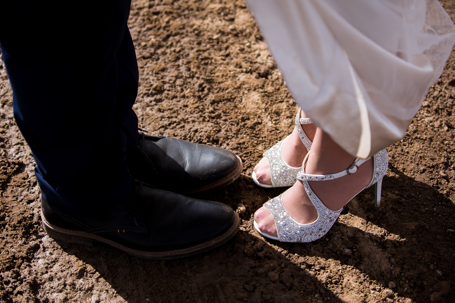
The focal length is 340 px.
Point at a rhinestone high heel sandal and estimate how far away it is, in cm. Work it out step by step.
Pixel: (323, 212)
Opposite edges: (265, 236), (387, 160)
Apparent span = √((387 − 265)² + (236 − 160)²) = 144 px
Real span ≈ 21.4 cm
Depth = focal length × real span / apparent span = 340 × 21.4 / 144 = 50.5 cm
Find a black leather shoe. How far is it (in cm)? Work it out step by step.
Pixel: (147, 224)
Opposite edges: (43, 224), (239, 224)
Apparent span = 239 − 43 = 196 px
Real span ≈ 28.0 cm
Depth = focal length × real span / apparent span = 340 × 28.0 / 196 = 48.6 cm
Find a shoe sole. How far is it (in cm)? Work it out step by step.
Pixel: (136, 252)
Opposite edges: (46, 232), (229, 239)
Apparent span = √((229 − 46)² + (239 − 232)²) = 183 px
Real span ≈ 26.8 cm
Depth = focal length × real span / apparent span = 340 × 26.8 / 183 = 49.8 cm
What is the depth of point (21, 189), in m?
0.59
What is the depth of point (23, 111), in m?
0.38
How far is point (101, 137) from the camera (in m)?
0.41
